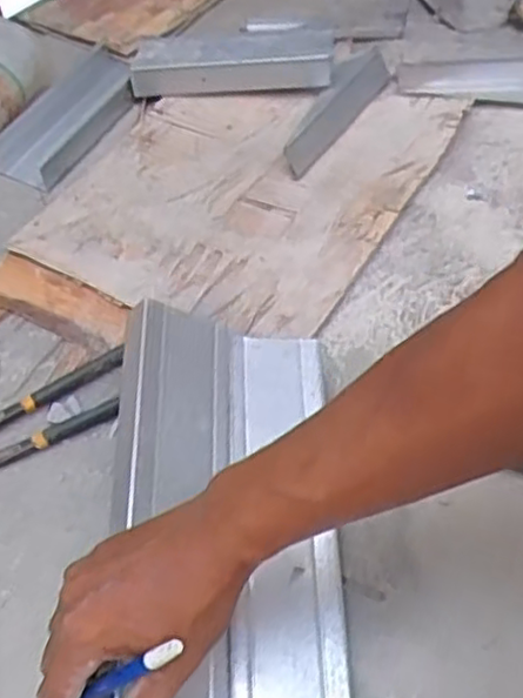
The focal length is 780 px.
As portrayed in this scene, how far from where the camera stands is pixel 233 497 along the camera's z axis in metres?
0.387

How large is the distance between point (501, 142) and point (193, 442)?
0.484 m

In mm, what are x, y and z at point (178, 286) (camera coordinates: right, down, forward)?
(-75, -56, 703)

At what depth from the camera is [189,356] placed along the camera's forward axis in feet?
1.926

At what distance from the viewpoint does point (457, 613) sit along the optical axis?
527 millimetres

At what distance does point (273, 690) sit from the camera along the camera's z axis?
469mm

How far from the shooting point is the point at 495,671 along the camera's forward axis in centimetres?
50.6

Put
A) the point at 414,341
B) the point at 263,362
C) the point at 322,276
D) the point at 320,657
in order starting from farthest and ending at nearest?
the point at 322,276 > the point at 263,362 > the point at 320,657 > the point at 414,341

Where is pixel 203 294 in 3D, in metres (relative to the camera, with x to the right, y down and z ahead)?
(-0.052, -0.048, 0.698)

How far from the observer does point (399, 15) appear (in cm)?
91.1

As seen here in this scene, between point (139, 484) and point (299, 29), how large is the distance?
0.607 metres

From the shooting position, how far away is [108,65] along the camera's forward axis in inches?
37.05

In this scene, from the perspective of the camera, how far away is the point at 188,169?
2.674 ft

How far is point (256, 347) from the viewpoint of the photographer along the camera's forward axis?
0.626 m

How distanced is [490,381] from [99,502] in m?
0.369

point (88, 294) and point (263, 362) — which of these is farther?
point (88, 294)

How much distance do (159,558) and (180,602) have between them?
0.024m

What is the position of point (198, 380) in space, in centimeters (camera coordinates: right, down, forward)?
(-4.7, 2.3, 57.9)

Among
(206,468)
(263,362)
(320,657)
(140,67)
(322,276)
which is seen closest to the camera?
(320,657)

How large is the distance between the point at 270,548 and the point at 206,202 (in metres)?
0.462

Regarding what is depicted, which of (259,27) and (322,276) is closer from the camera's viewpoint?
(322,276)

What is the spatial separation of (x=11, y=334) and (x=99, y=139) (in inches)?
10.45

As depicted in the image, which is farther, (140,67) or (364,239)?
(140,67)
